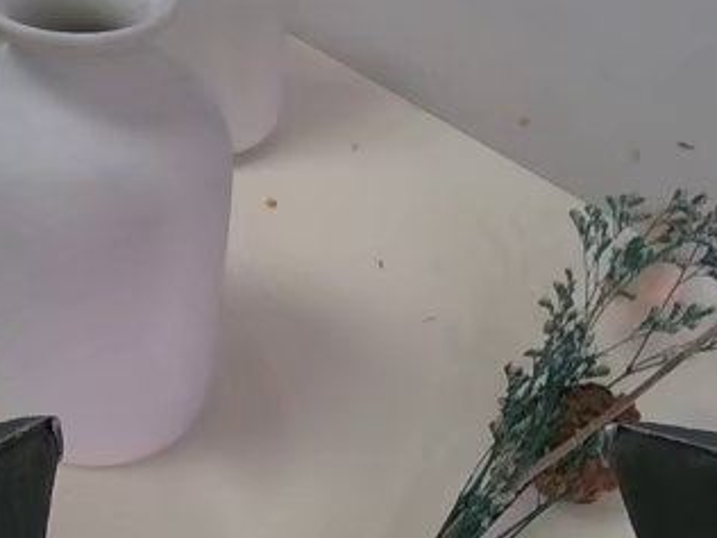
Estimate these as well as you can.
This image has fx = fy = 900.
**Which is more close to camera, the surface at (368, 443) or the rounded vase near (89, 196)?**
The rounded vase near (89, 196).

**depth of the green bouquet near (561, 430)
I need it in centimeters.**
Around 28.8 cm.

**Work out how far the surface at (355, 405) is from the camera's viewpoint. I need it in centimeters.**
Around 31.1 cm.

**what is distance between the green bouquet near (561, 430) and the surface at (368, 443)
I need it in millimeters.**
Around 62 mm.

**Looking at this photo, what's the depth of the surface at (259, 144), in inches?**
Around 16.4 in.

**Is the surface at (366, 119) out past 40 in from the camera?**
No.

